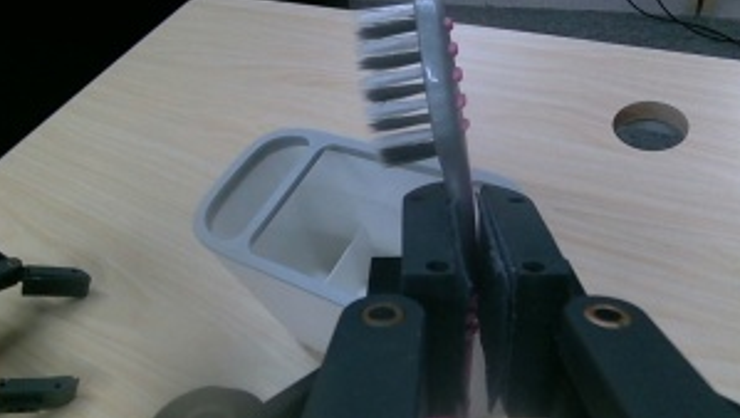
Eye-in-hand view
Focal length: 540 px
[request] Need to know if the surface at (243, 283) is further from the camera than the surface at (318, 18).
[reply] no
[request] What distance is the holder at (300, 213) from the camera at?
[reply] It's 28.9 cm away.
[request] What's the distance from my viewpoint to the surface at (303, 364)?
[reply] About 32.3 cm.
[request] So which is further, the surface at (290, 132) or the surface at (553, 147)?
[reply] It would be the surface at (553, 147).
